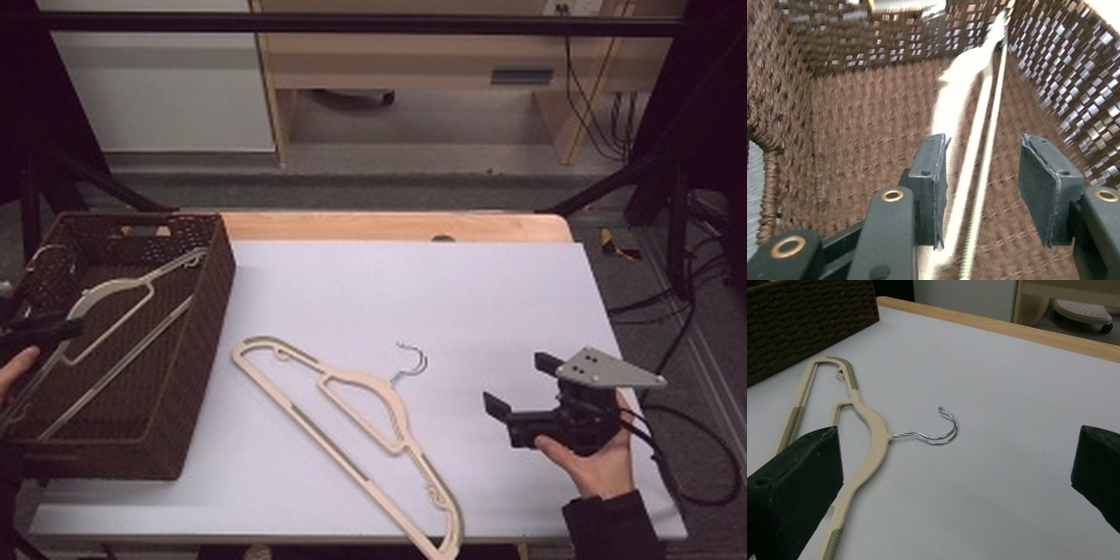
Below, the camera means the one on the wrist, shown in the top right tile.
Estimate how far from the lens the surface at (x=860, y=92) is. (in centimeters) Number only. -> 29.5
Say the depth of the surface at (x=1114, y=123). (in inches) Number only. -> 7.8
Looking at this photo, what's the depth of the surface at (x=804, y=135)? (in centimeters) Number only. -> 23.7
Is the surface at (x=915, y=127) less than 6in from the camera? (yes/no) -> no
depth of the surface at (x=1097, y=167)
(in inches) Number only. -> 9.0
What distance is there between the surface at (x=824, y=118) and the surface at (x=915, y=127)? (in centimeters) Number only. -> 9.5
